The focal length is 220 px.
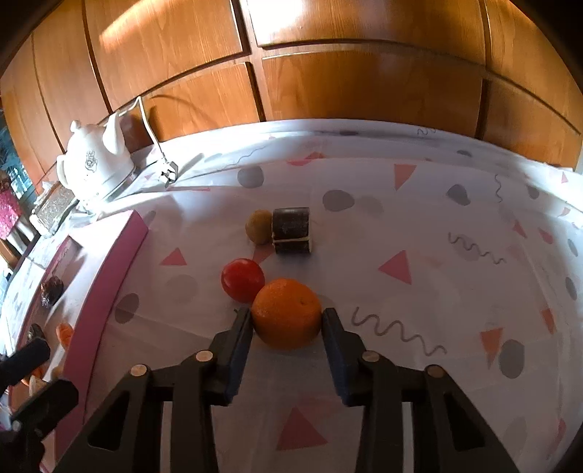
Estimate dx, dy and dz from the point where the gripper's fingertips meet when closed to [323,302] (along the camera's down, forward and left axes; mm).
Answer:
(-5, 15, -23)

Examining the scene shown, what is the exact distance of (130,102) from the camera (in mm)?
313

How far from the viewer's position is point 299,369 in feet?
0.38

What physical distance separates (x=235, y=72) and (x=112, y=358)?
16.28 inches

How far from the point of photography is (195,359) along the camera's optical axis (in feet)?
0.24

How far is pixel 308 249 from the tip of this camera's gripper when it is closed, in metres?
0.05

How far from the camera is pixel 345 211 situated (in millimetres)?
194

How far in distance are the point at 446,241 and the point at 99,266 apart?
305mm

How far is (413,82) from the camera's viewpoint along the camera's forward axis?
0.731 feet

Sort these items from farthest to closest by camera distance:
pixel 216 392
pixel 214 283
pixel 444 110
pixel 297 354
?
pixel 444 110, pixel 214 283, pixel 297 354, pixel 216 392

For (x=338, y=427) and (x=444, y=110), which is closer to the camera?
(x=338, y=427)

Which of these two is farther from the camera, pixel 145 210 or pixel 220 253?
pixel 145 210

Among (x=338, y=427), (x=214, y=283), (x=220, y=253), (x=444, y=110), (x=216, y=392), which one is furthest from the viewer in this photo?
(x=444, y=110)

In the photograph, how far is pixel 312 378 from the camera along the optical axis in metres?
0.11

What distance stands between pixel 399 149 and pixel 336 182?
5.20 inches

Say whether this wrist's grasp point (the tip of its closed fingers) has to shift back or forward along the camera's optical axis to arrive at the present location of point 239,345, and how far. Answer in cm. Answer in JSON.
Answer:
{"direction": "back", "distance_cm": 4.1}

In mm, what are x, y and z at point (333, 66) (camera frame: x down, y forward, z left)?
(-281, 240, -70)

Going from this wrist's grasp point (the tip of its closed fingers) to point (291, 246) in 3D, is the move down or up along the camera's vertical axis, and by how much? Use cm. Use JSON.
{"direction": "up", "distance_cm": 4.2}

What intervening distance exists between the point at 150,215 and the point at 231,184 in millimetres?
106

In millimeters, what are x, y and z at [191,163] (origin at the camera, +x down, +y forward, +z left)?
(-154, 332, 160)

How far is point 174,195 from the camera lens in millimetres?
238

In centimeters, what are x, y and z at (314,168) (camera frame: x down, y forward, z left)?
(-8.7, 21.4, -2.8)

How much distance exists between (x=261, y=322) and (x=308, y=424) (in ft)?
0.21

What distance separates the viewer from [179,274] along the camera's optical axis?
17.2cm

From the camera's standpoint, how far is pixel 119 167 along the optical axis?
321 mm

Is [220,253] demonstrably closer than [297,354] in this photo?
No

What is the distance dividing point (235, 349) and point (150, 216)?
0.22m
